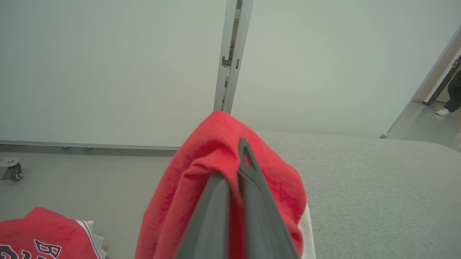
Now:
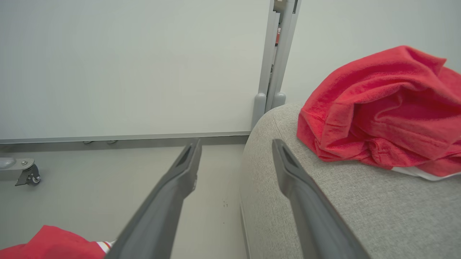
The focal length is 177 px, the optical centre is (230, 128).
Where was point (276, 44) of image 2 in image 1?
[225, 86]
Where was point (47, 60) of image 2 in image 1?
[44, 81]
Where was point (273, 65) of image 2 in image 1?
[223, 100]
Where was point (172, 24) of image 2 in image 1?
[147, 66]
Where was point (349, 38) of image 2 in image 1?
[277, 86]
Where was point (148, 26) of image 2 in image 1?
[129, 66]
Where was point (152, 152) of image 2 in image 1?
[122, 160]
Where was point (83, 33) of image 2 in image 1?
[77, 65]
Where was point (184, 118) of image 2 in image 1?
[152, 133]
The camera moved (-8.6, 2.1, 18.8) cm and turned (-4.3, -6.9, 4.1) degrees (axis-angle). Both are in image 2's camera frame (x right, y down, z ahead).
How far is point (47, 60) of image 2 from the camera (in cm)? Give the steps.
In image 1: (44, 81)
Lens distortion: too large to triangulate
Depth ≈ 46.1 cm
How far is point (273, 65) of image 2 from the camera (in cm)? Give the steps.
In image 1: (223, 100)
Lens distortion: small
Without the rotation = (223, 100) rotated by (4.3, 6.9, -4.1) degrees = (242, 86)
Disparity in x = 242 - 273 = -31 px
Pixels from centre = 242 - 230 = 12 px
Depth = (focal length × move right - pixels from centre × move ahead) / disparity = (177 × (-8.6) - 12 × 18.8) / (-31) = (-1522.2 - 225.6) / (-31) = -1747.8 / (-31) = 56.4 cm
